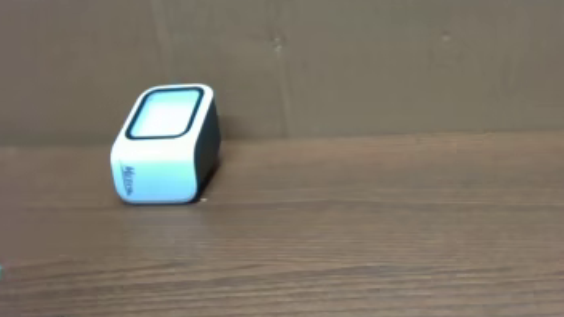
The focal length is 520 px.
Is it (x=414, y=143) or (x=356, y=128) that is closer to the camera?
(x=414, y=143)

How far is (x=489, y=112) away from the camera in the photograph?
578 millimetres

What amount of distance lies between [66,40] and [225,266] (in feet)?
1.344

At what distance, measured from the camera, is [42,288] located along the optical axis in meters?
0.440

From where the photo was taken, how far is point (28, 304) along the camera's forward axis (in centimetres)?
42.3

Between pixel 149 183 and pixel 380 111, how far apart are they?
27.3 cm

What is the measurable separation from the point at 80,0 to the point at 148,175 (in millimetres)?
264

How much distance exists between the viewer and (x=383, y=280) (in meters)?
0.383

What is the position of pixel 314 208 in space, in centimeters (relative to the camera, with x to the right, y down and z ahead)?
(3.2, 4.8, 49.0)

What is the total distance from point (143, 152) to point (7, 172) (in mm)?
262

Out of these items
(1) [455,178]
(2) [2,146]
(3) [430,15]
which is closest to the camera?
(1) [455,178]

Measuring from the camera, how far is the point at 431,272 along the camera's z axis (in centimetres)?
38.4

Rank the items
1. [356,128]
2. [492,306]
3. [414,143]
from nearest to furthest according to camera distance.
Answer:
[492,306] → [414,143] → [356,128]

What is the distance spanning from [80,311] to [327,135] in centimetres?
34.6

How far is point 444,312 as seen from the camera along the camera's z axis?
13.56 inches

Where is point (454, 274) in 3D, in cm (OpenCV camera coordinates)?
(12.9, 8.7, 37.8)

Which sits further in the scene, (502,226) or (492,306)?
(502,226)

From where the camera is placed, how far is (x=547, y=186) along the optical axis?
0.467 meters

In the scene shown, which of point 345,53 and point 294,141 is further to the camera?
point 294,141

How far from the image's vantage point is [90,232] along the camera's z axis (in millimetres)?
510

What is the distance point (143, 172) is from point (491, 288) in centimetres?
34.0

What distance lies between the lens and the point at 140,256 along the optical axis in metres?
0.460

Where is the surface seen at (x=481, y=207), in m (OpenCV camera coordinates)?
(0.179, 0.044, 0.452)
